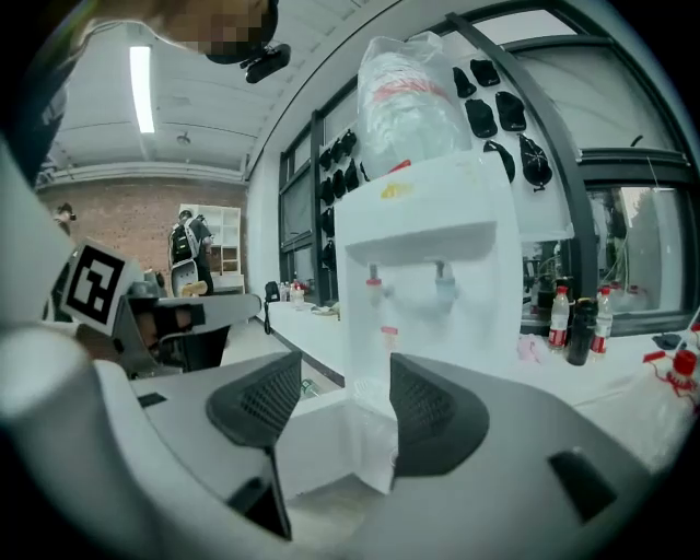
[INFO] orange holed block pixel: orange holed block not visible
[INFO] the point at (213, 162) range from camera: 213 cm
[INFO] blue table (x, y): not in the image
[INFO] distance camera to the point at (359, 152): 113 cm
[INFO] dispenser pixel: (427, 253)
